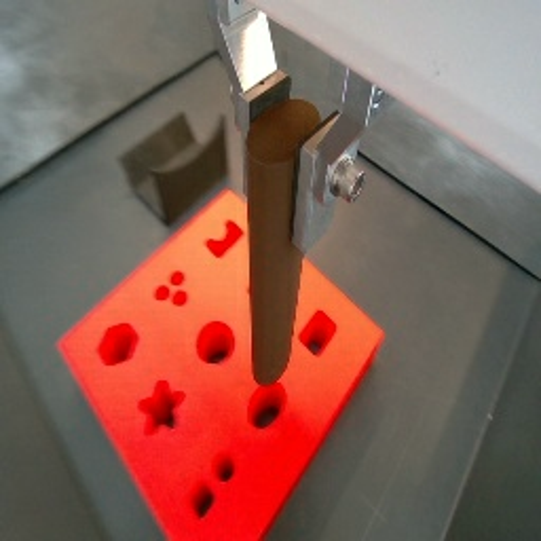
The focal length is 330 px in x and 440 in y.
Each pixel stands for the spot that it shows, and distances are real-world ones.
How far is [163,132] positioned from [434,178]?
40.1 centimetres

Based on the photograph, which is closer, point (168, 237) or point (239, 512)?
point (239, 512)

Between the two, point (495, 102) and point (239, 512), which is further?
point (239, 512)

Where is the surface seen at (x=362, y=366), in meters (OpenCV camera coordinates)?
(0.091, 0.065, 0.305)

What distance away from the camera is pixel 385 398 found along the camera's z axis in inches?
13.47

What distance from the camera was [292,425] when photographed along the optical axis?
0.281 metres

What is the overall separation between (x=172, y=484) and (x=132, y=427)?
0.171ft

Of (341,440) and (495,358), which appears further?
(495,358)

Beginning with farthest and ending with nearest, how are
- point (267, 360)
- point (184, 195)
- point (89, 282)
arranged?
point (184, 195), point (89, 282), point (267, 360)

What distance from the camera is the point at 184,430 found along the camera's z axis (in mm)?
279

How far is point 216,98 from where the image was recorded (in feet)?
1.991

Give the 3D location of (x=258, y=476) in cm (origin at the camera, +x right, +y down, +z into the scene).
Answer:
(-0.4, 12.2, 26.3)

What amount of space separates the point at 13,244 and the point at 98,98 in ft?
0.759

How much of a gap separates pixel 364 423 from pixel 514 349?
0.189 meters

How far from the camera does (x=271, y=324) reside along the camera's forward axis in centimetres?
17.2

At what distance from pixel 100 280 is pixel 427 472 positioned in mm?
400

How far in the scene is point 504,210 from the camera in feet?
1.369

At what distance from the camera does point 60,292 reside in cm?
40.7

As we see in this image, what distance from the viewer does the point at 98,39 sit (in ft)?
1.831

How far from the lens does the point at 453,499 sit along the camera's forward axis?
29.9 cm

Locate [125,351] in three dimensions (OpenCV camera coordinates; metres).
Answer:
(-0.146, 0.063, 0.348)

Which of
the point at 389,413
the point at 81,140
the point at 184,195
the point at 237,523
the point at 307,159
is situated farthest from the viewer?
the point at 81,140

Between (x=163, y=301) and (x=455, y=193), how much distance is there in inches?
15.47
